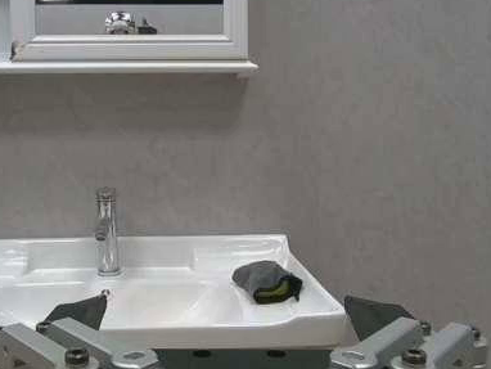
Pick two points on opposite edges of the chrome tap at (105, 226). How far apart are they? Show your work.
Actual size ≈ 17.6 cm
Edges: (104, 188), (108, 275)
Size in the image = √((108 − 104)² + (275 − 188)²) = 87 px
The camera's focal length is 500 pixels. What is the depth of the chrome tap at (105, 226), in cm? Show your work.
Depth = focal length × actual size / size in the image = 500 × 17.6 / 87 = 101.1 cm
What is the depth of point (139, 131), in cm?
102.4
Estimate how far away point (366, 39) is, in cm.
101.1
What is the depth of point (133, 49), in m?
0.924
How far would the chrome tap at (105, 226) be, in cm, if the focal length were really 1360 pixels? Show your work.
Depth = focal length × actual size / size in the image = 1360 × 17.6 / 87 = 275.1 cm
